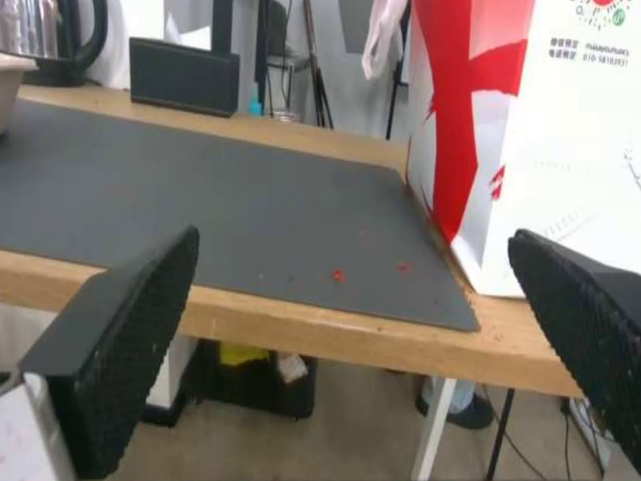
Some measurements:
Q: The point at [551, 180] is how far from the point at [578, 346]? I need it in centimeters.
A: roughly 23.9 centimeters
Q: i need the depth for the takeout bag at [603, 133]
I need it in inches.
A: roughly 11.0 inches
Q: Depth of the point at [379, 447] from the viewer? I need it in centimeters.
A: roughly 136.1 centimeters
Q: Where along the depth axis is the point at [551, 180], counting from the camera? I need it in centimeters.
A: roughly 29.0 centimeters
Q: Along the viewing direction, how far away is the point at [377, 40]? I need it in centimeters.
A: roughly 37.4 centimeters
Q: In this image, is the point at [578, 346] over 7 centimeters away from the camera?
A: yep
